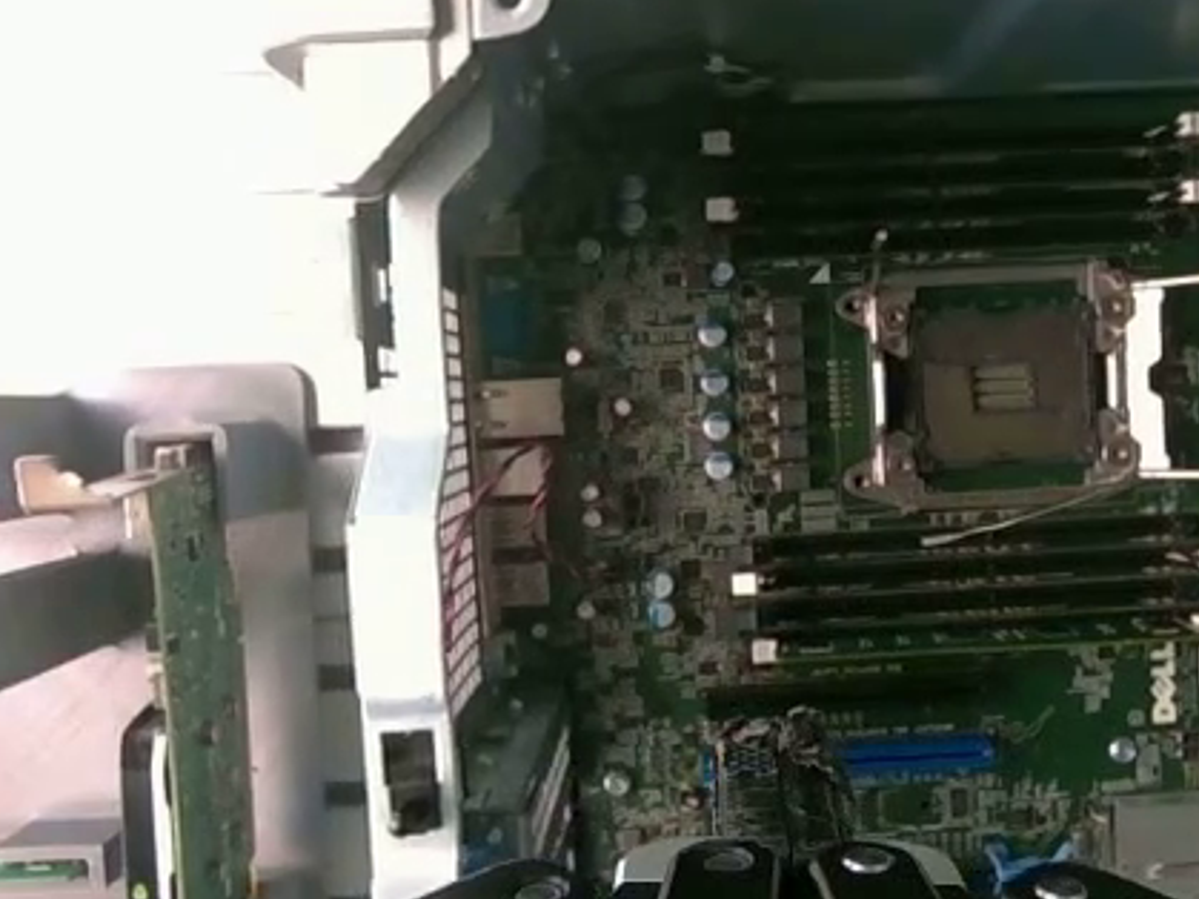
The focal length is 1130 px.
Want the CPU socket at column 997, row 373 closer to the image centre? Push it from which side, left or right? right
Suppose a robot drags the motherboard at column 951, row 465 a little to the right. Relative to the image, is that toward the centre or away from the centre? away from the centre
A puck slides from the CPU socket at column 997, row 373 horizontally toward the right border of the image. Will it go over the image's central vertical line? no
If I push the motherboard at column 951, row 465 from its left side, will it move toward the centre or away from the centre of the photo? away from the centre
